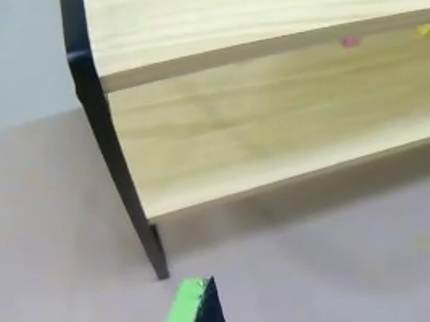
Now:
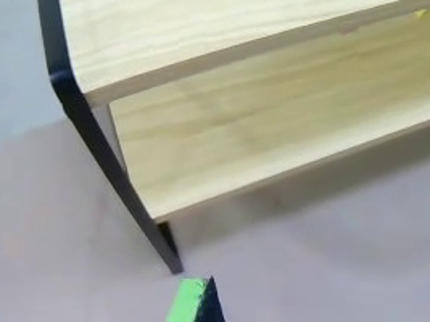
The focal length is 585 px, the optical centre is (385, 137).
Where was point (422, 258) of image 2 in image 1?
[411, 277]
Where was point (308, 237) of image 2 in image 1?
[298, 250]
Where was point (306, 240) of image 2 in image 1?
[296, 253]
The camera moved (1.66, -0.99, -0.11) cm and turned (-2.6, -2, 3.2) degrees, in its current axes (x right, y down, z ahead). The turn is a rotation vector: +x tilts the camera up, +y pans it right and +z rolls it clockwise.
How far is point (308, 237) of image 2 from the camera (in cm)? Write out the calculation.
In image 1: (298, 250)
Lens distortion: small
Corrected for the turn = (298, 250) rotated by (2.6, 2, -3.2) degrees = (325, 226)
Shift in x = 325 - 308 = 17 px
Pixels from centre = 325 - 385 = -60 px
Depth = (focal length · move right - pixels from centre · move ahead) / shift = (585 · 1.66 - (-60) · (-0.11)) / 17 = (971.1 - 6.6) / 17 = 964.5 / 17 = 56.7 cm
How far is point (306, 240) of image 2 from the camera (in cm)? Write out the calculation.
In image 1: (296, 253)
Lens distortion: small
Corrected for the turn = (296, 253) rotated by (2.6, 2, -3.2) degrees = (323, 229)
Shift in x = 323 - 306 = 17 px
Pixels from centre = 323 - 385 = -62 px
Depth = (focal length · move right - pixels from centre · move ahead) / shift = (585 · 1.66 - (-62) · (-0.11)) / 17 = (971.1 - 6.82) / 17 = 964.28 / 17 = 56.7 cm
